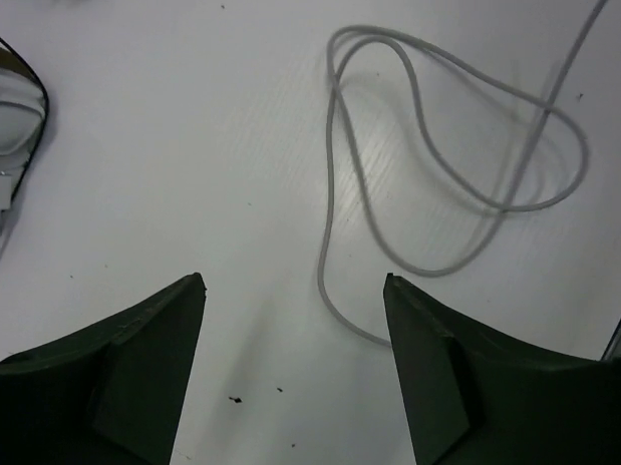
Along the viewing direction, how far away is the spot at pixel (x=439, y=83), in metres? 0.274 metres
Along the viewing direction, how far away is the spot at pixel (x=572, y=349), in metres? 0.251 metres
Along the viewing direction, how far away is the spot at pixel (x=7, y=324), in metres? 0.294 metres
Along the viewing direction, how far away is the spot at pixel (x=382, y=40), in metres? 0.281 metres
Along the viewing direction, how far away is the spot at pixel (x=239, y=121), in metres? 0.288 metres
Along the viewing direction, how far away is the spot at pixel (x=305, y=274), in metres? 0.273 metres
